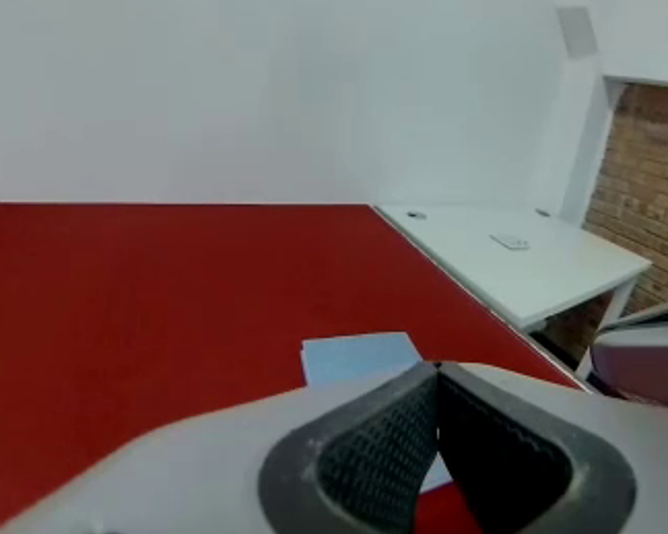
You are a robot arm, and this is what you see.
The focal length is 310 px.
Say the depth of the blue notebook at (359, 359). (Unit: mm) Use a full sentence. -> The blue notebook at (359, 359) lies at roughly 395 millimetres from the camera.
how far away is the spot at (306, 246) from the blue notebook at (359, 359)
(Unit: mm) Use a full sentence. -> The direct distance between the blue notebook at (359, 359) and the spot at (306, 246) works out to 342 millimetres.
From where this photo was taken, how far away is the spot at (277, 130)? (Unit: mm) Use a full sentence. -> Relative to the camera, the spot at (277, 130) sits at a depth of 781 millimetres.
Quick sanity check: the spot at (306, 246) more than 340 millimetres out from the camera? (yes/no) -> yes
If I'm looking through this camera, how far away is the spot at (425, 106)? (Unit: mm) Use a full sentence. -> The spot at (425, 106) has a depth from the camera of 847 millimetres.
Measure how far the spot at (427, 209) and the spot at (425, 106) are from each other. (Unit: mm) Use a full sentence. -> The 3D distance between the spot at (427, 209) and the spot at (425, 106) comes to 339 millimetres.
